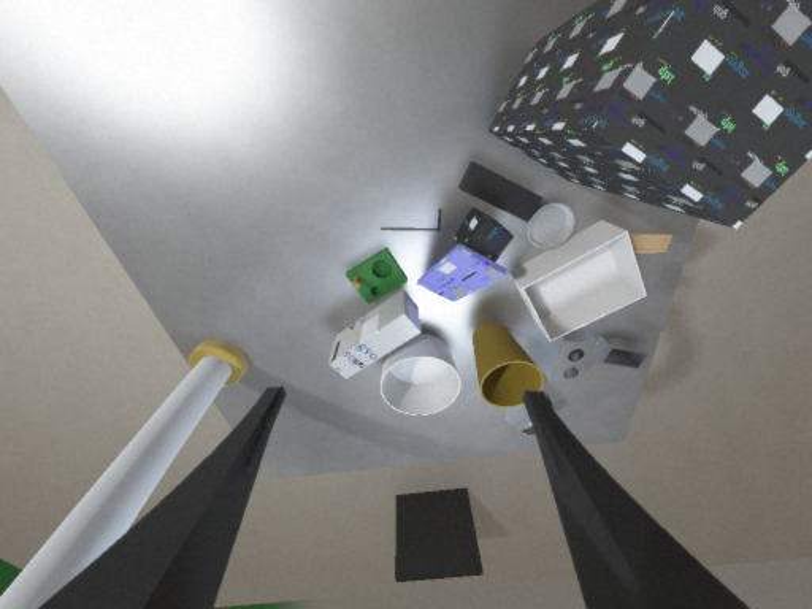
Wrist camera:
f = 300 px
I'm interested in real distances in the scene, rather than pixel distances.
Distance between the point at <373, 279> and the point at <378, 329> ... 7.7 cm
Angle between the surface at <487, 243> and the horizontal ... 0 degrees
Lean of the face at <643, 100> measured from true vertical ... 90 degrees
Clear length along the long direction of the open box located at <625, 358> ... 6.7 cm
